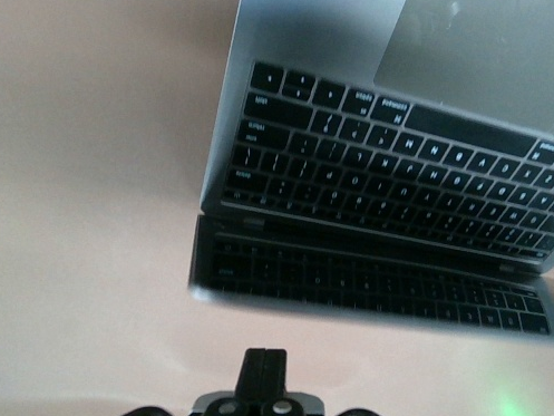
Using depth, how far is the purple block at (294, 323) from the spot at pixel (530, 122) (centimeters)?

The camera can't see the purple block from here.

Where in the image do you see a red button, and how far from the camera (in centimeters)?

I don't see the red button anywhere in the frame.

Locate the trackpad and estimate the distance from the camera (centimeters).

(507, 34), 24.1 centimeters

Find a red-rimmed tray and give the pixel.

I can't tell, because I don't see any red-rimmed tray.

